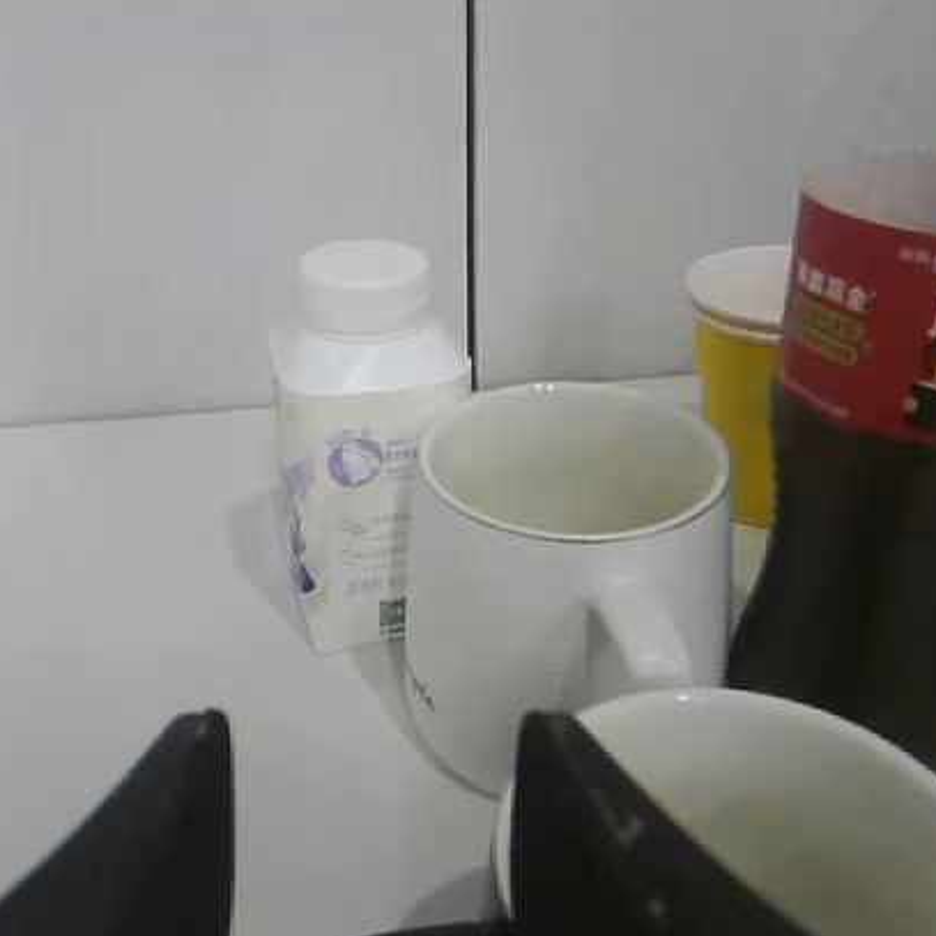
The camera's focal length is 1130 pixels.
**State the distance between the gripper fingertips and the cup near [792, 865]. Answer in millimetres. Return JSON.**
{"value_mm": 131}

